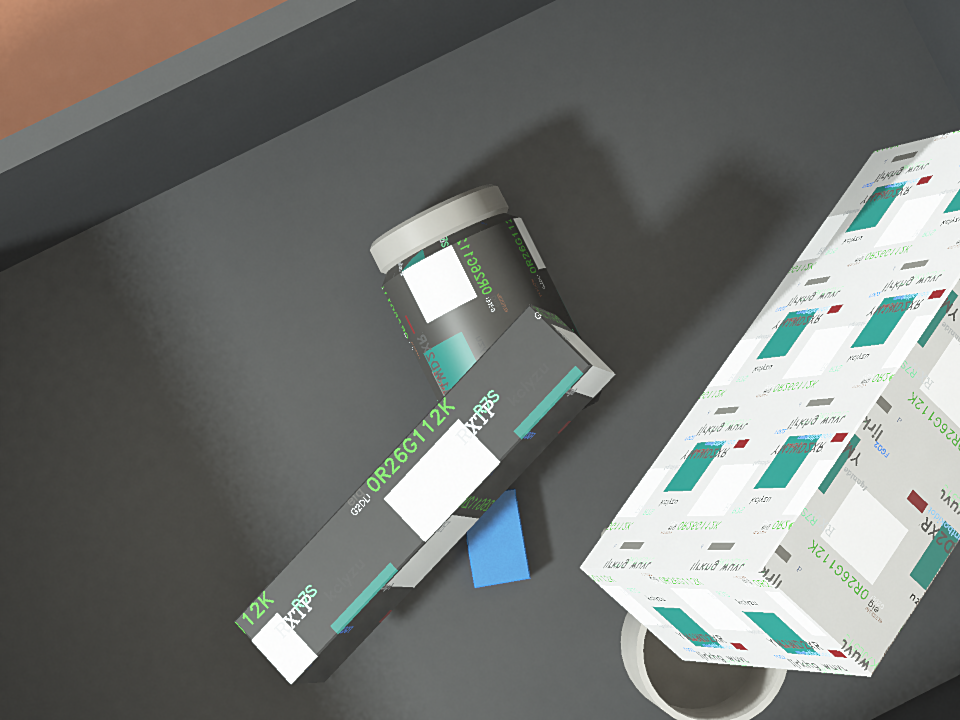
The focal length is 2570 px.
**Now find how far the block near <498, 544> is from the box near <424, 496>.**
0.3 feet

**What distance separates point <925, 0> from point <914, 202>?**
0.6 feet

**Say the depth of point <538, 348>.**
3.6 feet

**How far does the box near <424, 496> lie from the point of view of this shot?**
3.7 feet

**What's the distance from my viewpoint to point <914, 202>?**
3.5 feet

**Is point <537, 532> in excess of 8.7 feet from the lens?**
No

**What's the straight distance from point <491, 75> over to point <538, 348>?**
0.6 feet

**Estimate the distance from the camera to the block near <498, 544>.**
4.0 feet

